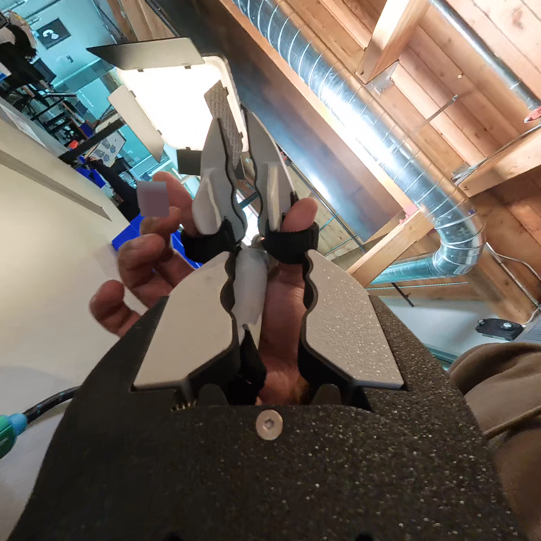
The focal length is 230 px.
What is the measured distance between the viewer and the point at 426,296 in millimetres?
3354

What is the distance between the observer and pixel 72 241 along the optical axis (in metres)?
0.320

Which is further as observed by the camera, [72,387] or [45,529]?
[72,387]

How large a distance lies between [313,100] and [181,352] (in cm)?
268.2

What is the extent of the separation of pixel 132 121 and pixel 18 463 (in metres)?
0.679

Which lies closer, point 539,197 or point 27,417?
point 27,417

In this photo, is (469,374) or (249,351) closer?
(249,351)

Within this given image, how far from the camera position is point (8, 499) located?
0.107 metres

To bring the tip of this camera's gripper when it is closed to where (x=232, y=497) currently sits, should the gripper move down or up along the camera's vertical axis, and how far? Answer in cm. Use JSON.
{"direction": "down", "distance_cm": 5.0}

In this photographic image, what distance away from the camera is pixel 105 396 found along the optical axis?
59mm

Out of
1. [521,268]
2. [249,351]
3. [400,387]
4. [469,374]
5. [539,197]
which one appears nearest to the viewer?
[400,387]

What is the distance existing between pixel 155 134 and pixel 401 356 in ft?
2.572

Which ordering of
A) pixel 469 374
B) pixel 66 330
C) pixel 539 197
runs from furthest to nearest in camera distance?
pixel 539 197 > pixel 469 374 > pixel 66 330

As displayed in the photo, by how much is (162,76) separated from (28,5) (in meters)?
8.064

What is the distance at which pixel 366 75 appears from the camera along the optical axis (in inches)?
71.44

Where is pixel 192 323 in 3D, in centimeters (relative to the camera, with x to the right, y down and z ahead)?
(-2.7, 1.9, 7.9)

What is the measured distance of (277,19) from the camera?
5.412 ft

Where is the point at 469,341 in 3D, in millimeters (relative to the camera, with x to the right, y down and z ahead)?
(1905, 676, 2175)

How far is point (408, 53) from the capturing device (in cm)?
182.2

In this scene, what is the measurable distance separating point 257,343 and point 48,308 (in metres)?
0.203

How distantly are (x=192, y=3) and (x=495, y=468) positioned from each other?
4187mm

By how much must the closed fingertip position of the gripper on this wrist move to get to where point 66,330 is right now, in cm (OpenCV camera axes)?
(-18.1, 6.4, 5.8)

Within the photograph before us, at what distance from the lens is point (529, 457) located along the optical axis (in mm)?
172

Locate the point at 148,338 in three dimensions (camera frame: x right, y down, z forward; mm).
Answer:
(-40, 22, 74)

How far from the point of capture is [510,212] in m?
1.976

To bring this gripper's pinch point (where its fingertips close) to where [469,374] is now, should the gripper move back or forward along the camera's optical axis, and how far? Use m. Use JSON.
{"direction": "forward", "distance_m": 0.140}

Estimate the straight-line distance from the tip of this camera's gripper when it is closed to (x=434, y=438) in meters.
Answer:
0.111
